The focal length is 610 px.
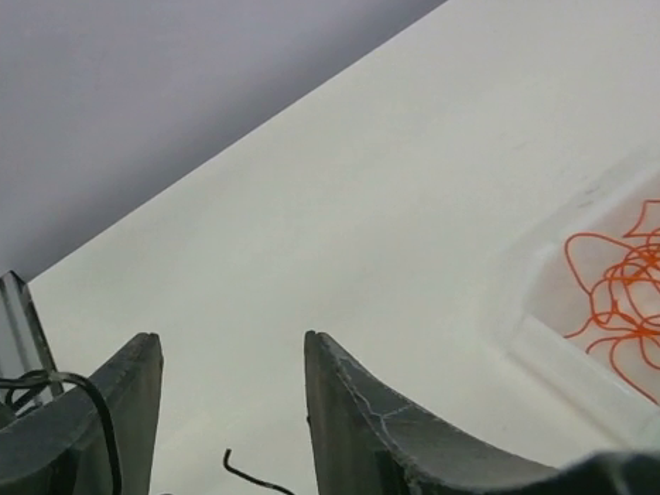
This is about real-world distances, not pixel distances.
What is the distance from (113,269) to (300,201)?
209mm

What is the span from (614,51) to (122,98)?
48.8cm

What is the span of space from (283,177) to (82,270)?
23.8 centimetres

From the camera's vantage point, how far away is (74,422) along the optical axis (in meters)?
0.083

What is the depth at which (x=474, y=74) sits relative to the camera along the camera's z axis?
26.14 inches

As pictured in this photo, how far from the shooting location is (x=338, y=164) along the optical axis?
0.629 m

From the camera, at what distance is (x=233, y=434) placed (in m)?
0.458

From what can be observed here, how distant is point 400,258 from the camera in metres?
0.531

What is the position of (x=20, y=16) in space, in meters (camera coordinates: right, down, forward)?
(-0.289, -0.217, 0.541)

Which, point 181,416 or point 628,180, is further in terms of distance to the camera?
point 181,416

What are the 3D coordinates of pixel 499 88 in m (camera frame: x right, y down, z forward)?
(0.163, -0.156, 0.640)

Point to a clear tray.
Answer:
[558, 357]

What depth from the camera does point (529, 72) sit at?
0.642 m

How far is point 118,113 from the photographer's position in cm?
64.5

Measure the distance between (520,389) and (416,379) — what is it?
70 millimetres

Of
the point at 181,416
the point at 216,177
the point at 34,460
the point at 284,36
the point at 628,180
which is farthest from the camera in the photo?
the point at 284,36

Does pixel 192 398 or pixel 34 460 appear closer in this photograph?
pixel 34 460

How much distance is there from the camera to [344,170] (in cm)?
62.0
